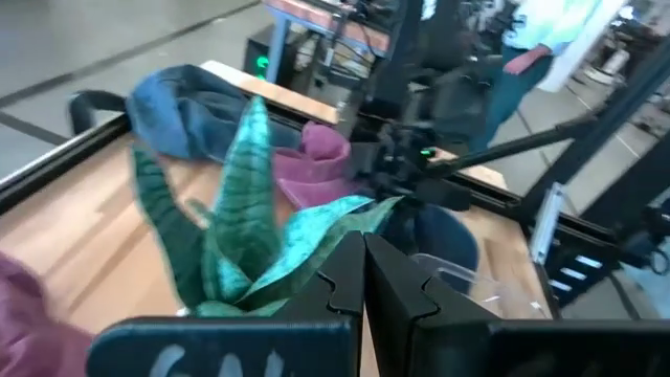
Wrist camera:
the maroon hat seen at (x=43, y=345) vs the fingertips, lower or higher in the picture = lower
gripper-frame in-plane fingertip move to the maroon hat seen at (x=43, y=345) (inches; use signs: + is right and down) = [-9.3, +5.7]
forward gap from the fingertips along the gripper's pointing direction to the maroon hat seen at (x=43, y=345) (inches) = 4.1
